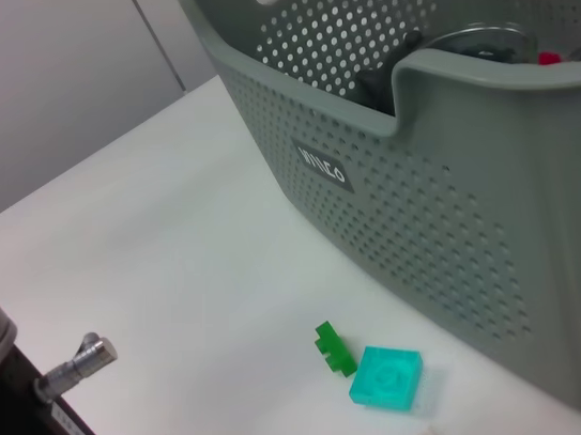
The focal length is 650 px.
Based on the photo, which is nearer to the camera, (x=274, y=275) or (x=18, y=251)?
(x=274, y=275)

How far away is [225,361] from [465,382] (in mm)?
154

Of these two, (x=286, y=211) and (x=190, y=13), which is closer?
(x=190, y=13)

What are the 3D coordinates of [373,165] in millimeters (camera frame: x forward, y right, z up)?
(290, 38, 24)

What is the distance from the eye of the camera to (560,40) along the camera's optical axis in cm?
50.3

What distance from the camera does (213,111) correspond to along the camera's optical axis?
688 mm

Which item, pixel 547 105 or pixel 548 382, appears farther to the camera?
pixel 548 382

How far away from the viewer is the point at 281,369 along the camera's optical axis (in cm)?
39.3

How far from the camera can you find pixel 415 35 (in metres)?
0.495

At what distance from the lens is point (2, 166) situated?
2.656 feet

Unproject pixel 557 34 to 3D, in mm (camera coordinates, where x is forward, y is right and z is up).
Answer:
(503, 208, 142)

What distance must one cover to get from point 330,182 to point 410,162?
0.316 ft

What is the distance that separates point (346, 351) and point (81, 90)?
0.579 meters

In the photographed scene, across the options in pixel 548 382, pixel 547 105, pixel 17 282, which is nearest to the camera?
pixel 547 105

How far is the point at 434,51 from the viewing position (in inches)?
7.90

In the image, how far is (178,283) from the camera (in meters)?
0.494

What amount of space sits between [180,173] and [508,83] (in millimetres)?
472

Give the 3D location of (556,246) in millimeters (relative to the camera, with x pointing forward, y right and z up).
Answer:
(219, 90, -10)

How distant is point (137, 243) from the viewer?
55.7 cm

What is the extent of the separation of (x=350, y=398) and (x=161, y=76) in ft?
1.990

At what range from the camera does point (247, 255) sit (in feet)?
1.593

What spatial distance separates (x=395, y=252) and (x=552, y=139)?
0.159 m

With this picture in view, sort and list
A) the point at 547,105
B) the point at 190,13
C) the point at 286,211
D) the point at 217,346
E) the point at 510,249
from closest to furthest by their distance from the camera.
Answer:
1. the point at 547,105
2. the point at 510,249
3. the point at 190,13
4. the point at 217,346
5. the point at 286,211
